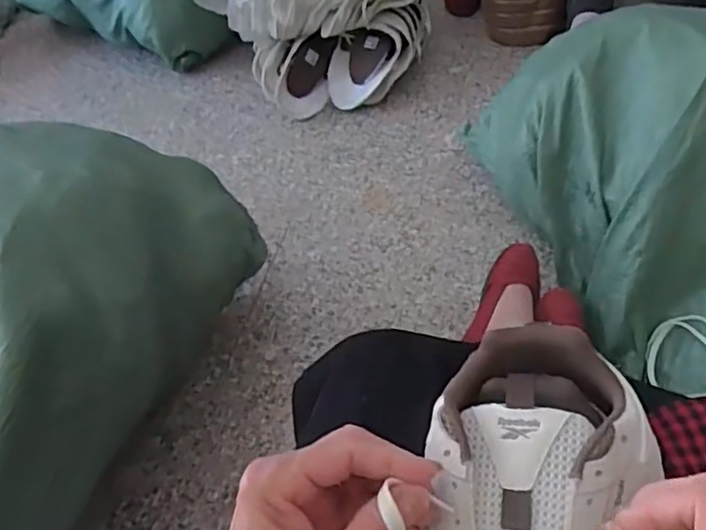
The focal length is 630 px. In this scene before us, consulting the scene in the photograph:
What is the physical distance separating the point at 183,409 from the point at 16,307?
358 millimetres

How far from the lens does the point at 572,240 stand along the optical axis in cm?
84.4

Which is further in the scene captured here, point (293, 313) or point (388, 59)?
point (388, 59)

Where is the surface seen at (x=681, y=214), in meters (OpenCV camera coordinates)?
(0.396, -0.061, 0.732)

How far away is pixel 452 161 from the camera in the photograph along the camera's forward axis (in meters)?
1.162

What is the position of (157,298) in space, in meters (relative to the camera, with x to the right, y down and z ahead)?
(-0.213, 0.036, 0.712)

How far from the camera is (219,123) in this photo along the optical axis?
1333 millimetres

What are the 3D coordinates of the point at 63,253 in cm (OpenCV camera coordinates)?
(-27.6, -1.2, 62.7)

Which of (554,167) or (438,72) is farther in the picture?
(438,72)

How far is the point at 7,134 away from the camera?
28.11 inches

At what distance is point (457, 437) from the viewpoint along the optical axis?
33.4cm

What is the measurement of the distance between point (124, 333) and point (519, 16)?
106.1cm

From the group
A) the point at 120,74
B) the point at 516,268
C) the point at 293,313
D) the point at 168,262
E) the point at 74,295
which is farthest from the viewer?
the point at 120,74

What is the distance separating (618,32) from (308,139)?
645 mm

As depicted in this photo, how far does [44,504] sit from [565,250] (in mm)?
675

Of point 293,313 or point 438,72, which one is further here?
point 438,72

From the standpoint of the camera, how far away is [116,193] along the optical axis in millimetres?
684

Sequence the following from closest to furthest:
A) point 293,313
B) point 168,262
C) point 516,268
point 168,262 < point 516,268 < point 293,313

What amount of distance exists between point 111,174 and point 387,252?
1.543 feet

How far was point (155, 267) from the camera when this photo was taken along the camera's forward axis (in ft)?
2.284

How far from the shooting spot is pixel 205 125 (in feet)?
4.385

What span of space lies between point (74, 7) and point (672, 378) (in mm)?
1434

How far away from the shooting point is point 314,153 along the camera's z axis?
4.032 feet
